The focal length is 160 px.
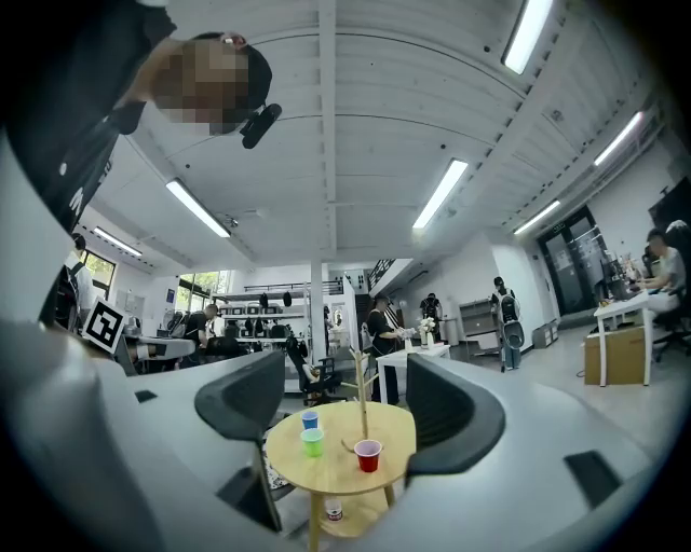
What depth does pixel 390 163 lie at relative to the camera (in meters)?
1.734

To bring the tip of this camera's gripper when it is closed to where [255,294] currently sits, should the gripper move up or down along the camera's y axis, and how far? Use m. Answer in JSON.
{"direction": "down", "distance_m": 0.347}

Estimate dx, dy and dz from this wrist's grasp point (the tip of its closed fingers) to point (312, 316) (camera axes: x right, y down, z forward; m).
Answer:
(-0.611, 0.807, 3.094)

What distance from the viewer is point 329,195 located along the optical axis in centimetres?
201.4

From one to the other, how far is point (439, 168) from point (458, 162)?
1.956 ft

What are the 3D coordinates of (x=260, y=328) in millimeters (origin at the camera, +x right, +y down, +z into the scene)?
(-1442, 956, 2609)

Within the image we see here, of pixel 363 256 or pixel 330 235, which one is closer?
pixel 330 235

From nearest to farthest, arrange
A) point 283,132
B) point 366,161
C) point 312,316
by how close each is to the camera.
point 283,132 → point 366,161 → point 312,316

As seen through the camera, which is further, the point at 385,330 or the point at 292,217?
the point at 292,217

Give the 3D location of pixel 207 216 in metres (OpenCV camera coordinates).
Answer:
(-1.836, -0.783, 1.778)

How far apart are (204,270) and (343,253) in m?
3.703

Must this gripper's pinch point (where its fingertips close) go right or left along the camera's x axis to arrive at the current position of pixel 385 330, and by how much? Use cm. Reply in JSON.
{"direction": "right", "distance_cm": 56.4}

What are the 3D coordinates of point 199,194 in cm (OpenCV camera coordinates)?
(-206.8, -114.0, 175.8)

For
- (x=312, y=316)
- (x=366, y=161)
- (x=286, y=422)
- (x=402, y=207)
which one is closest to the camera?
(x=286, y=422)

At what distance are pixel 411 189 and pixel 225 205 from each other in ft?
9.227

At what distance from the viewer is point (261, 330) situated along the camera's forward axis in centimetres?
261.7

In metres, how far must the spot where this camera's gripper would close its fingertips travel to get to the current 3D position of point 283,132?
1.990

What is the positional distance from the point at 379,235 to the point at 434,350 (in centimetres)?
241.3

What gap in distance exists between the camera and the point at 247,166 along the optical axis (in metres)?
1.581

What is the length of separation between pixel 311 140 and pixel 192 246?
11.371 feet

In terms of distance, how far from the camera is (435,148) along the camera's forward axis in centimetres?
148.3

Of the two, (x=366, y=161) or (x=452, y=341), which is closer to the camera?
(x=366, y=161)

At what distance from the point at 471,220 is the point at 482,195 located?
758mm

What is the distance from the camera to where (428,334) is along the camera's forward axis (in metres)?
1.802

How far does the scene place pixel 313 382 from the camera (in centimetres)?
192.9

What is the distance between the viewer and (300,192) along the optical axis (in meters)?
2.101

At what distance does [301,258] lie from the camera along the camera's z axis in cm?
366.1
